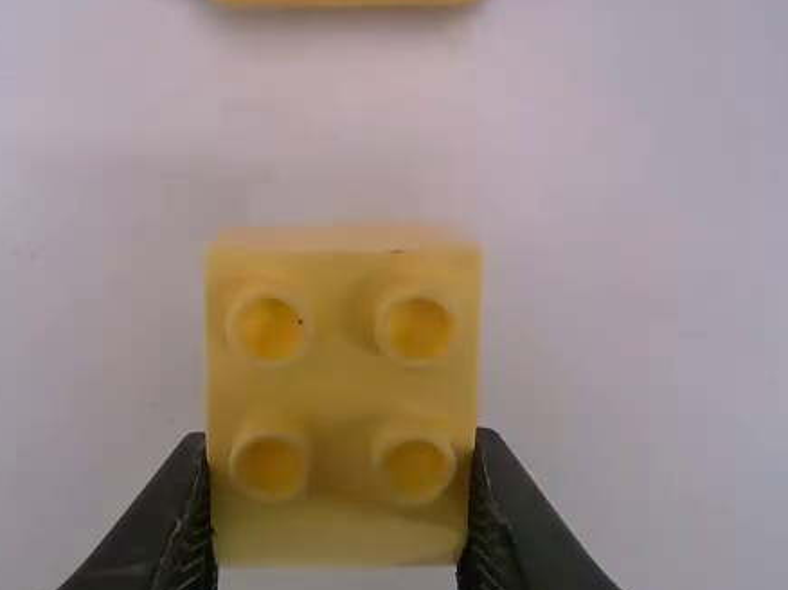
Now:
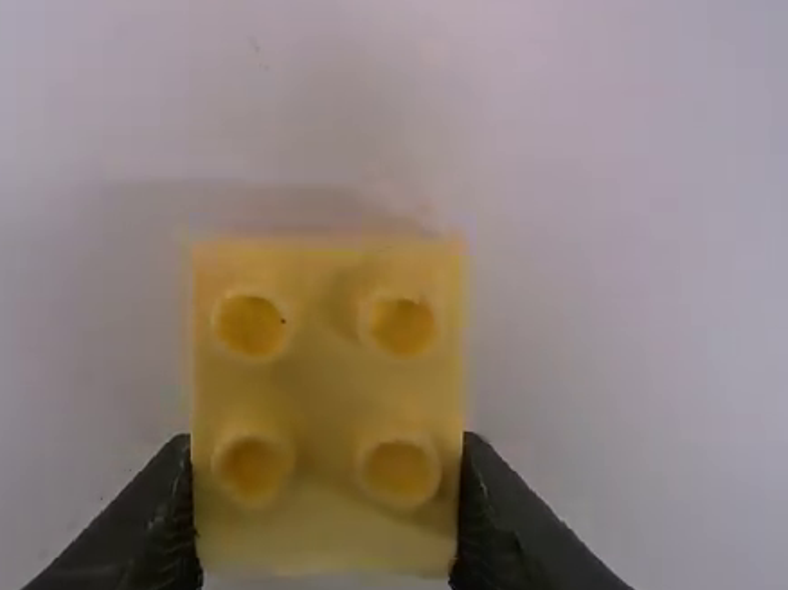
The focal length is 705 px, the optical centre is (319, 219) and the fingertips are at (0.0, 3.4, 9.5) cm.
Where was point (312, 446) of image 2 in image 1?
[328, 444]
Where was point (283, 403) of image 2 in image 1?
[300, 403]
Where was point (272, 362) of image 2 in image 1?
[289, 363]
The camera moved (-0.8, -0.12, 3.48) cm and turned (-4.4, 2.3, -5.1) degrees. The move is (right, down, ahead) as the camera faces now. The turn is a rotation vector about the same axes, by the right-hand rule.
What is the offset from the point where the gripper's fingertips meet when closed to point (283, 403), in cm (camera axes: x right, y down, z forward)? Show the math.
Match in image 1: (300, 403)
Lens distortion: small
With the camera's turn undone = (300, 403) rotated by (4.4, -2.3, 5.1) degrees = (259, 343)
Shift in y = 343 - 403 = -60 px
Pixels from centre = 343 - 219 = 124 px
Depth = (focal length * move down - pixels from centre * move ahead) / shift = (705 * (-0.12) - 124 * 3.48) / (-60) = (-84.6 - 431.52) / (-60) = -516.12 / (-60) = 8.6 cm
Right of the camera = (x - centre x) * depth / focal length = (283 - 319) * 8.6 / 705 = -0.4 cm
Down from the camera = (y - centre y) * depth / focal length = (403 - 219) * 8.6 / 705 = 2.2 cm
Offset = (right, down, depth) - fingertips = (-0.4, 2.2, 8.6) - (0.0, 3.4, 9.5) = (-0.4, -1.2, -0.9) cm
Between the fingers? maybe
